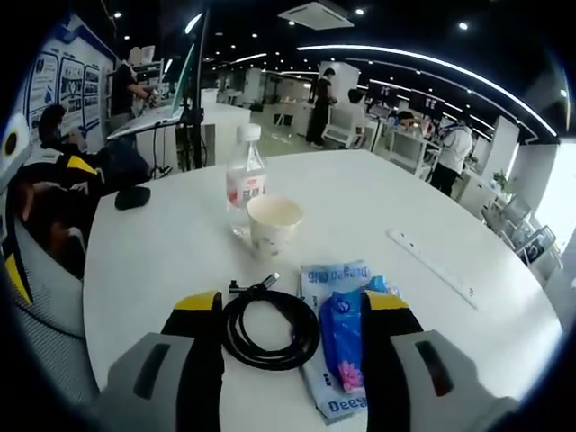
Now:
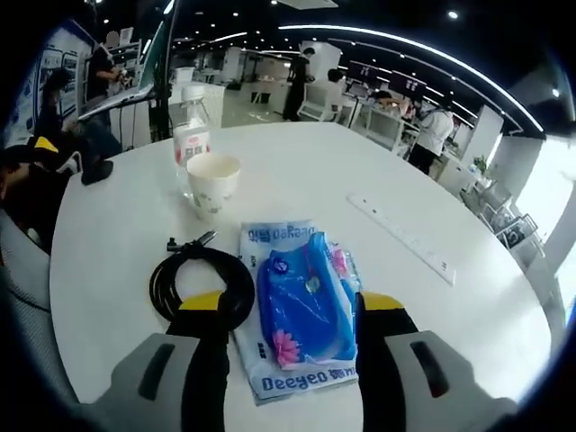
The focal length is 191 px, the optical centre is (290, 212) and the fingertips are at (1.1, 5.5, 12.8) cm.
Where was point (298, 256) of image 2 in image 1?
[357, 297]
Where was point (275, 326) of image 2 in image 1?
[340, 358]
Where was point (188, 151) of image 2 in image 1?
[245, 193]
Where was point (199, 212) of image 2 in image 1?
[255, 252]
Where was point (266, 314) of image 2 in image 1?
[331, 348]
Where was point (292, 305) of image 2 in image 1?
[355, 340]
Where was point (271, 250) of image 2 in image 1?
[332, 291]
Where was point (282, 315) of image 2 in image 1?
[346, 349]
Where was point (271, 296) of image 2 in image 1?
[335, 333]
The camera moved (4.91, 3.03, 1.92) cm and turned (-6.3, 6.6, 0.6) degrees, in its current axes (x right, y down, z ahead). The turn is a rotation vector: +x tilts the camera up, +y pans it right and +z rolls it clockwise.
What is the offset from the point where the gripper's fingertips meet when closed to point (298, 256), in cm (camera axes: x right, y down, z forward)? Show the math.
Same point in image 1: (357, 297)
Lens distortion: too large to triangulate
Depth ≈ 20.3 cm
Right of the camera ≈ 0.8 cm
Down from the camera ≈ 4.9 cm
From the fingertips = (right, down, depth) − fingertips = (0.8, 4.9, 20.3) − (1.1, 5.5, 12.8) = (-0.3, -0.6, 7.5) cm
Between the fingers? no
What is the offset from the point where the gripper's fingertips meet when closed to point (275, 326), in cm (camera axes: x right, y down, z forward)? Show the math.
Same point in image 1: (340, 358)
Lens distortion: too large to triangulate
Depth ≈ 15.1 cm
Right of the camera ≈ -1.4 cm
Down from the camera ≈ 10.4 cm
From the fingertips = (right, down, depth) − fingertips = (-1.4, 10.4, 15.1) − (1.1, 5.5, 12.8) = (-2.5, 4.9, 2.3) cm
Between the fingers? no
